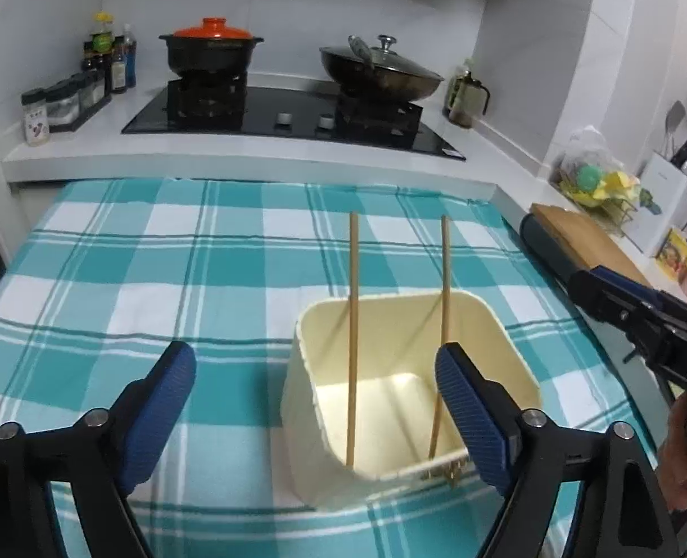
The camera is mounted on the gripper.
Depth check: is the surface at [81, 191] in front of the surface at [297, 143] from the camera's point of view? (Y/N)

Y

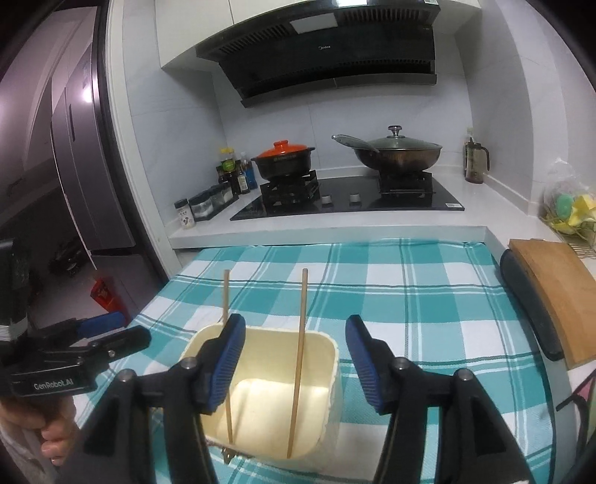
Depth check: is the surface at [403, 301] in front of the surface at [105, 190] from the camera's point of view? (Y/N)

Y

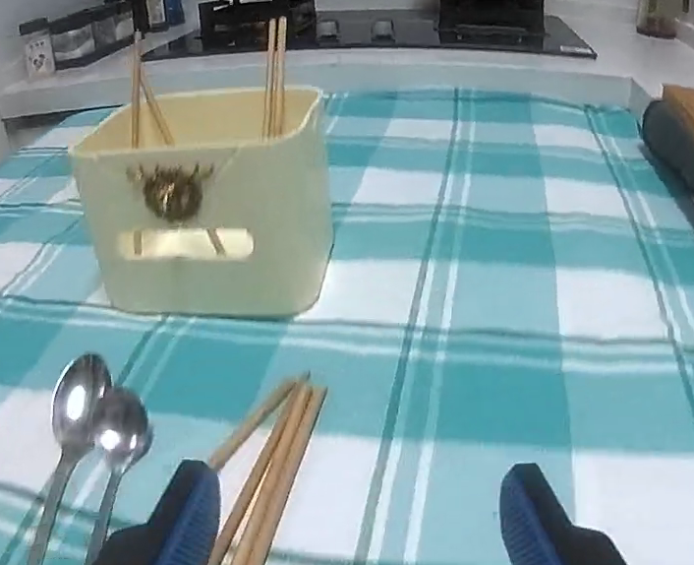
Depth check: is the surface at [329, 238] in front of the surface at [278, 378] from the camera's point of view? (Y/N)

N

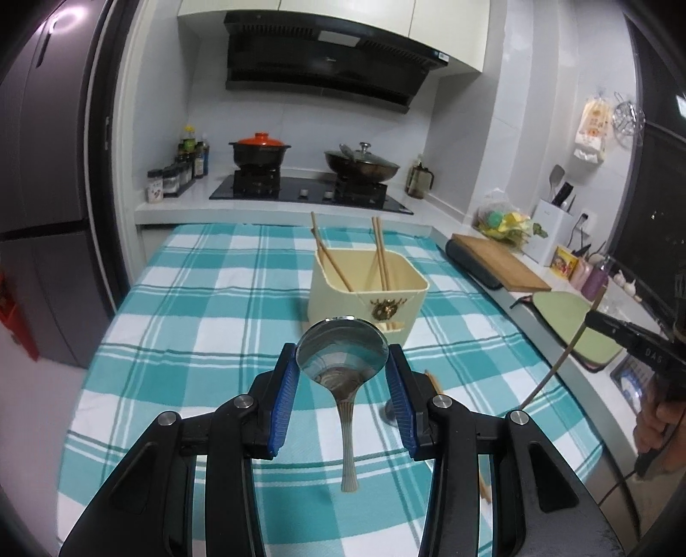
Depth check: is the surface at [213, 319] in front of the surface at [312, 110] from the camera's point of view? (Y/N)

Y

